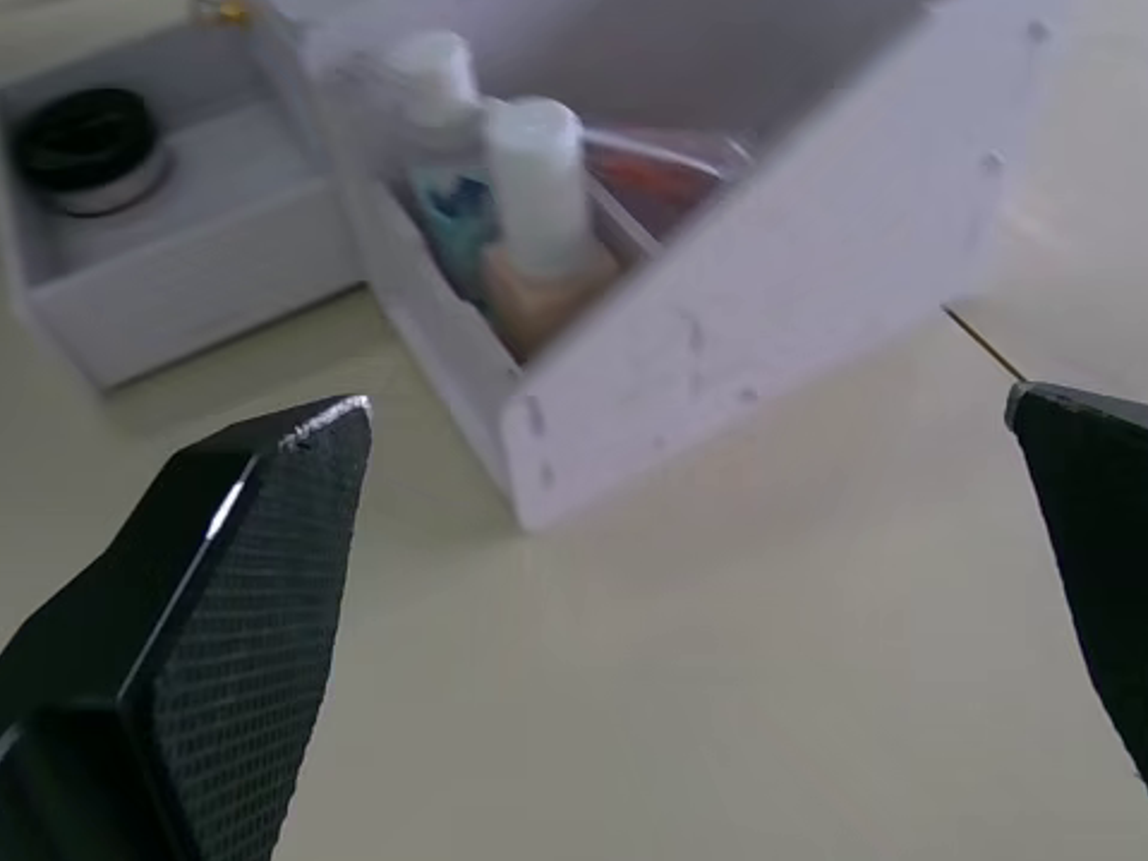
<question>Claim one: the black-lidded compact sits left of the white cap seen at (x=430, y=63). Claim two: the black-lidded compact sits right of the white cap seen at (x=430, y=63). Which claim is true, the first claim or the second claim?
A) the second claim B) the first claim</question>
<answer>B)</answer>
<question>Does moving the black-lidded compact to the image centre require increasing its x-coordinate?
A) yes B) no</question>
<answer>A)</answer>
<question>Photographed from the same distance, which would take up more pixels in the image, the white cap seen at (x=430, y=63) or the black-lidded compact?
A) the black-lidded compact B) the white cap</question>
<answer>A)</answer>
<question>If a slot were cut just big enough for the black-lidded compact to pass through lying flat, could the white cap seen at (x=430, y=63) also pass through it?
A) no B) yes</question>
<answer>B)</answer>
